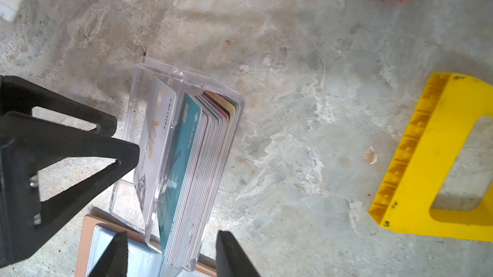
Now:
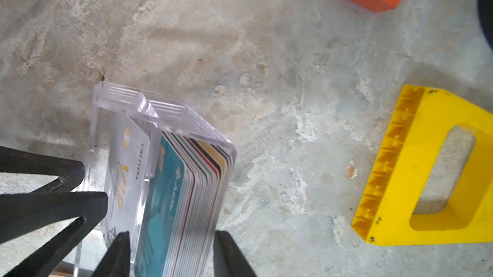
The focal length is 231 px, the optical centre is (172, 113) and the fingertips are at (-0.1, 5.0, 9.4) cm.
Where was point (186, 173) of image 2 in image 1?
[202, 115]
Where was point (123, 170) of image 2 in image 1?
[155, 125]
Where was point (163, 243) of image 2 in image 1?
[180, 174]
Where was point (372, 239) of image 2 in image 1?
[386, 223]
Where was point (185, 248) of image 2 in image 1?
[198, 175]
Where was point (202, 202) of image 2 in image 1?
[214, 139]
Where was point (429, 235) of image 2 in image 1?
[452, 228]
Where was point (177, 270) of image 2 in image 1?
[191, 197]
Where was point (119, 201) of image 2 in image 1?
[150, 152]
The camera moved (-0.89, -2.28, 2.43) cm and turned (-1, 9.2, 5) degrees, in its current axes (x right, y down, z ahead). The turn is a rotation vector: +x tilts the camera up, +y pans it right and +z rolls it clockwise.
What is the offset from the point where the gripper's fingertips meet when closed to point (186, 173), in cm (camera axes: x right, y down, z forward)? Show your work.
In image 1: (202, 115)
Lens distortion: small
Without the rotation = (202, 115) rotated by (1, -9.2, -5) degrees = (165, 110)
Disparity in y = 110 - 173 = -63 px
Pixels from centre = 110 - 113 = -3 px
Depth = (focal length · move down - pixels from centre · move ahead) / disparity = (231 · (-2.28) - (-3) · 2.43) / (-63) = (-526.68 - (-7.29)) / (-63) = -519.39 / (-63) = 8.2 cm
Right of the camera = (x - centre x) · depth / focal length = (186 - 172) · 8.2 / 231 = 0.5 cm
Down from the camera = (y - centre y) · depth / focal length = (173 - 113) · 8.2 / 231 = 2.1 cm
Offset = (right, down, depth) - fingertips = (0.5, 2.1, 8.2) - (-0.1, 5.0, 9.4) = (0.6, -2.9, -1.2) cm
Between the fingers? no
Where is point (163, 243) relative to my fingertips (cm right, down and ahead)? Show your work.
In image 1: (180, 174)
Lens distortion: small
Without the rotation = (180, 174) rotated by (1, -9.2, -5) degrees = (148, 171)
Disparity in y = 171 - 243 = -72 px
Pixels from centre = 171 - 113 = 58 px
Depth = (focal length · move down - pixels from centre · move ahead) / disparity = (231 · (-2.28) - 58 · 2.43) / (-72) = (-526.68 - 140.94) / (-72) = -667.62 / (-72) = 9.3 cm
Right of the camera ≈ -0.3 cm
Down from the camera ≈ 4.8 cm
Offset = (right, down, depth) - fingertips = (-0.3, 4.8, 9.3) - (-0.1, 5.0, 9.4) = (-0.2, -0.2, -0.1) cm
Between the fingers? yes
